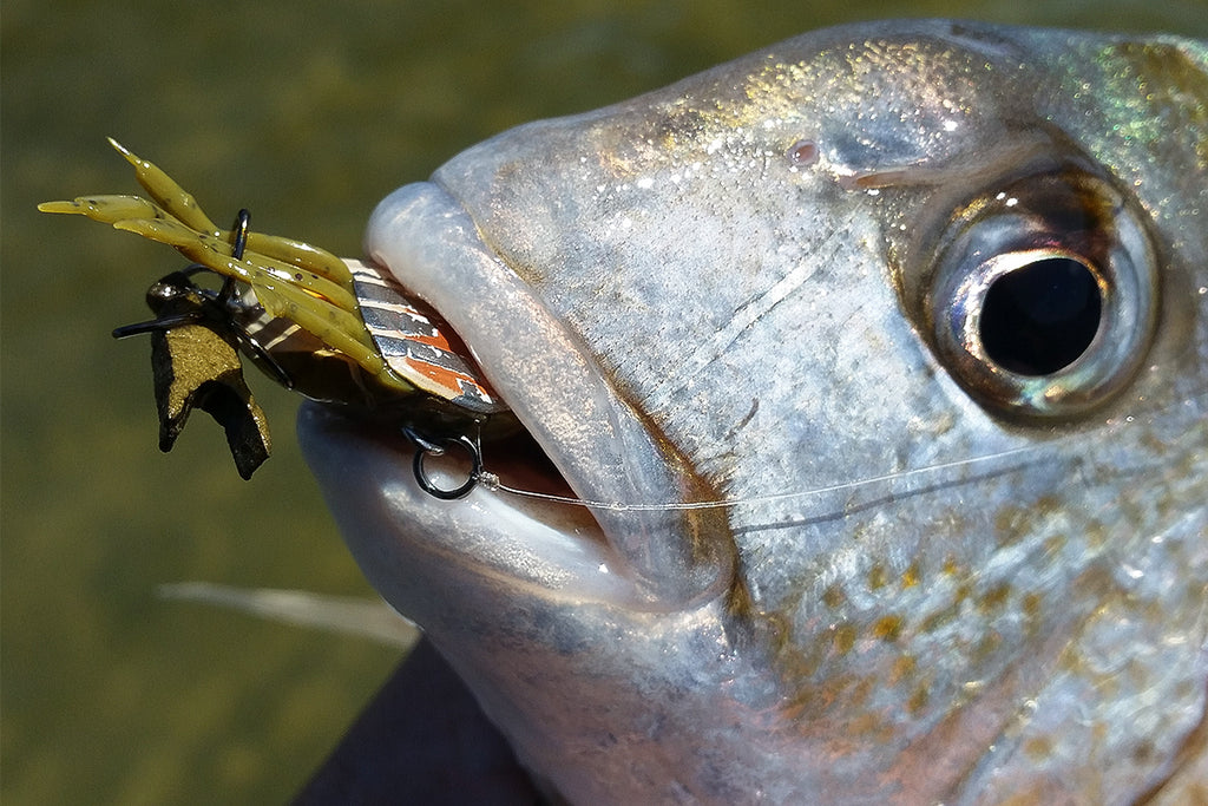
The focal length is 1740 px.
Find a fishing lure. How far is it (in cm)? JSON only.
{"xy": [289, 332], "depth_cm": 15.1}
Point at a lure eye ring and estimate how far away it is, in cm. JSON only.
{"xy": [440, 450], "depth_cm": 15.3}
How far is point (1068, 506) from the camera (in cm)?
15.7
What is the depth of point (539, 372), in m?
0.150
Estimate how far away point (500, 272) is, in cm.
15.2
